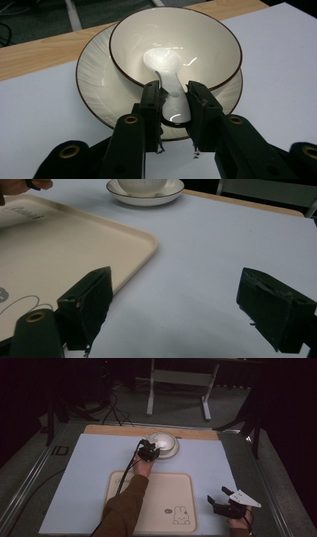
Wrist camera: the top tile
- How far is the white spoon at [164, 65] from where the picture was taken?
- 17 cm
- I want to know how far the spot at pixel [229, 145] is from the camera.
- 6 cm
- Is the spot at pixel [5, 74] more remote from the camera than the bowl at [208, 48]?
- yep
